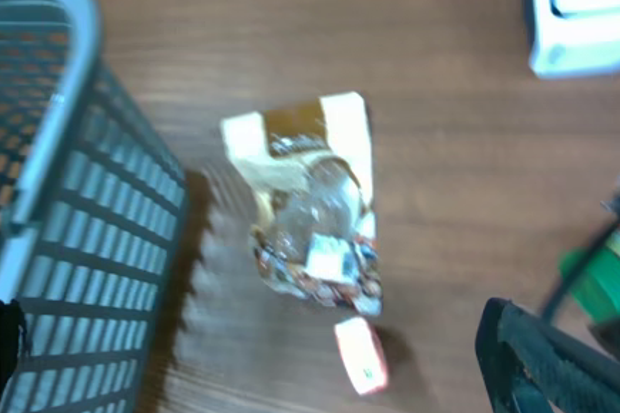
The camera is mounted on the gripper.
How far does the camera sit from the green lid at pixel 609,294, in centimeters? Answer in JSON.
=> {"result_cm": 34}
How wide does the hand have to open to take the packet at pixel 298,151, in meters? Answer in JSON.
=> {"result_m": 0.12}
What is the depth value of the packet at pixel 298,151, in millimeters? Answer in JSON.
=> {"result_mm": 487}
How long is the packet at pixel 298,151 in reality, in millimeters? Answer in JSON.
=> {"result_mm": 207}
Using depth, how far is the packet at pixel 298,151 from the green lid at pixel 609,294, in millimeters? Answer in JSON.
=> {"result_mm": 284}
